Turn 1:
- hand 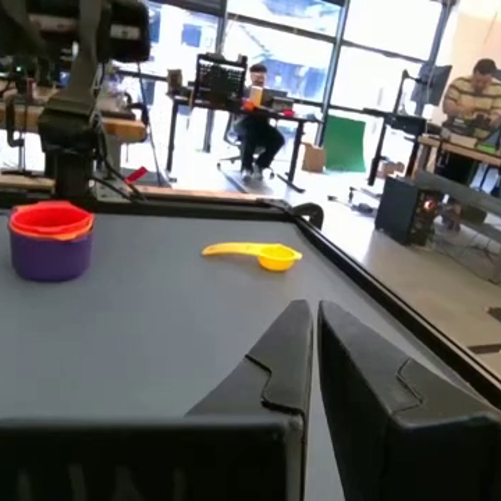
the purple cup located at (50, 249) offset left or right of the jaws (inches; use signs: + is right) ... -9.5
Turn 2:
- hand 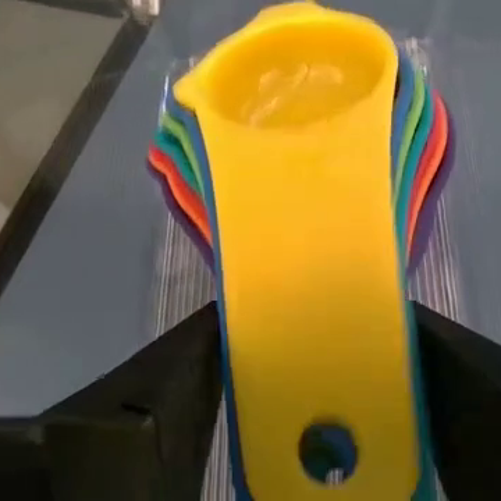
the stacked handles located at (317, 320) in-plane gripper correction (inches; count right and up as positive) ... -0.1, 0.6
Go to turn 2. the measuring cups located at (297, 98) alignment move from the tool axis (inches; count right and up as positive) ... -0.3, 2.1
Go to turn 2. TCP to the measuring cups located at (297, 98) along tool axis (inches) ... 0.4
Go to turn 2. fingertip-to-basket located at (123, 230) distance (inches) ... 4.8
